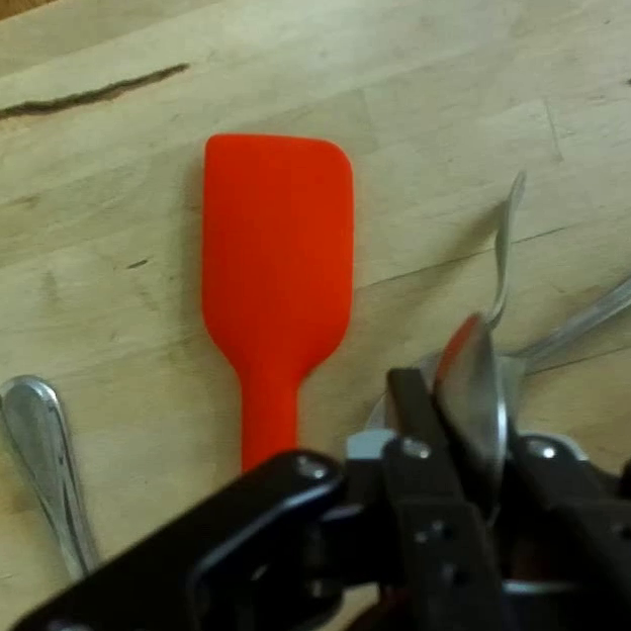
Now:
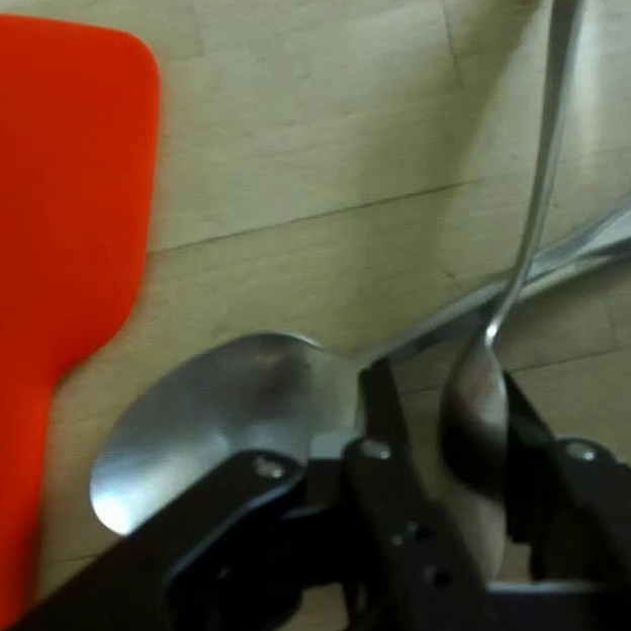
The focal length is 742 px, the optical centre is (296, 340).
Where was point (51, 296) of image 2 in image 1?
[292, 326]
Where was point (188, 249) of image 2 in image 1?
[378, 285]
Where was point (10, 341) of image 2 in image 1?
[268, 357]
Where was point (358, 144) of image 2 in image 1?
[491, 204]
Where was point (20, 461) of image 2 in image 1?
[282, 435]
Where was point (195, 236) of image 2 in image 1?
[382, 276]
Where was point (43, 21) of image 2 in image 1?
[269, 137]
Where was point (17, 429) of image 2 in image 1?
[278, 414]
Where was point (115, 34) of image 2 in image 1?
[319, 143]
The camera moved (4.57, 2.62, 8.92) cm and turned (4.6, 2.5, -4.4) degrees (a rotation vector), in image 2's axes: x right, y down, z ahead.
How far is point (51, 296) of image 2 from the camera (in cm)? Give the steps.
Match in image 1: (292, 326)
Lens distortion: small
Corrected for the turn = (292, 326) rotated by (-4.6, -2.5, 4.4) degrees = (258, 384)
Parallax in x = 258 - 51 = 207 px
Pixels from centre = 258 - 296 = -38 px
Depth = (focal length * move right - pixels from centre * move ahead) / parallax = (742 * 4.57 - (-38) * 8.92) / 207 = (3390.94 - (-338.96)) / 207 = 3729.9 / 207 = 18.0 cm
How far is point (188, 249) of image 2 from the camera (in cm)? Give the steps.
Match in image 1: (378, 285)
Lens distortion: small
Corrected for the turn = (378, 285) rotated by (-4.6, -2.5, 4.4) degrees = (347, 350)
Parallax in x = 347 - 188 = 159 px
Pixels from centre = 347 - 296 = 51 px
Depth = (focal length * move right - pixels from centre * move ahead) / parallax = (742 * 4.57 - 51 * 8.92) / 159 = (3390.94 - 454.92) / 159 = 2936.02 / 159 = 18.5 cm
